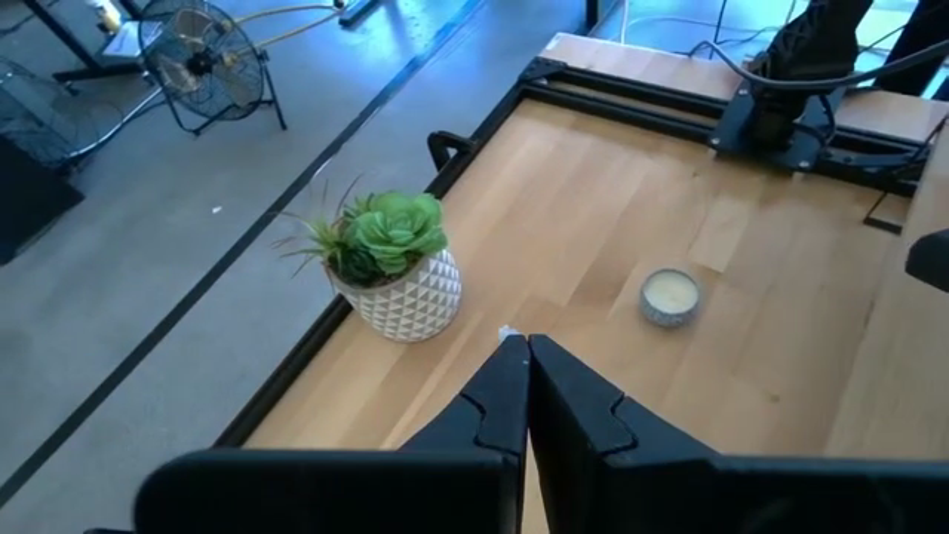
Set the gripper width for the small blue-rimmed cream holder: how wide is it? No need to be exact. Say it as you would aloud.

Sixty-three millimetres

